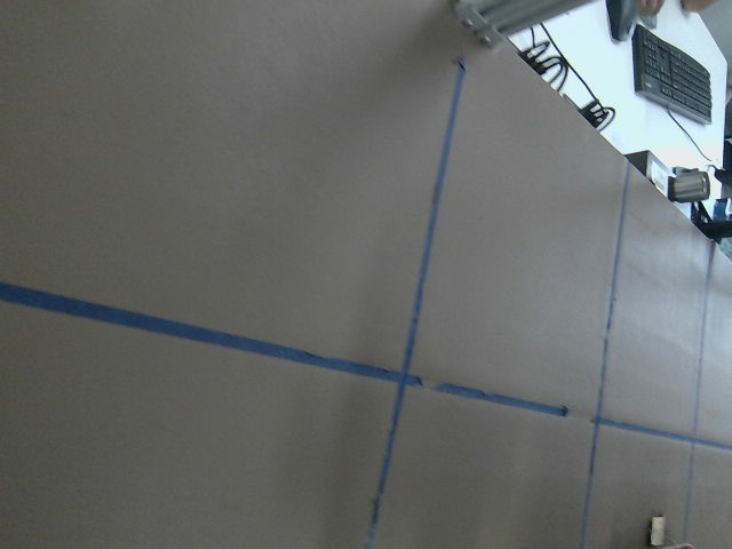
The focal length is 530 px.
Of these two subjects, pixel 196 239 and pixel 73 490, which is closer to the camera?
pixel 73 490

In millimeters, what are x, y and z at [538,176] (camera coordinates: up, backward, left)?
(123, -647, -209)

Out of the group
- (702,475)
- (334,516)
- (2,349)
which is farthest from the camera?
(702,475)

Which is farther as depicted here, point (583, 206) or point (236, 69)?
point (583, 206)

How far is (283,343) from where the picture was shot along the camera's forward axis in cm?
40.3

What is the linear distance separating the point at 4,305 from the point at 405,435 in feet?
1.09

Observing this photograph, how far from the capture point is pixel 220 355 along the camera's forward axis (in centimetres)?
36.9

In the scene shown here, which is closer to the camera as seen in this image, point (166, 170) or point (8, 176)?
point (8, 176)

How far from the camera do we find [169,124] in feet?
1.15

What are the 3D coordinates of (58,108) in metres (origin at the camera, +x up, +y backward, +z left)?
(0.098, -0.308, 0.178)

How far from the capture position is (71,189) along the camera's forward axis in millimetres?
311

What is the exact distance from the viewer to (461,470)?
0.54 m

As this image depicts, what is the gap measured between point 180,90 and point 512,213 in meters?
0.39

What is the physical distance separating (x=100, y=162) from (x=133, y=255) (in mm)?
59

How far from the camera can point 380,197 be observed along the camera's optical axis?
18.65 inches

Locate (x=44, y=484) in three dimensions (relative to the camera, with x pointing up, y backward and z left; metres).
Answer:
(-0.116, -0.297, 0.181)

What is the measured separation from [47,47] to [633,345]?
818 mm

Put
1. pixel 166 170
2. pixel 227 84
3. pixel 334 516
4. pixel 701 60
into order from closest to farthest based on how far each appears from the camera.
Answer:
pixel 166 170
pixel 227 84
pixel 334 516
pixel 701 60

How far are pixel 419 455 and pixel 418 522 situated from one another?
61 millimetres

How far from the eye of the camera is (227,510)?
1.210 feet

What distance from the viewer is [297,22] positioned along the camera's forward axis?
1.382 feet

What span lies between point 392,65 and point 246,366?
301 mm

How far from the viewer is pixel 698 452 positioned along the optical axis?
3.262ft
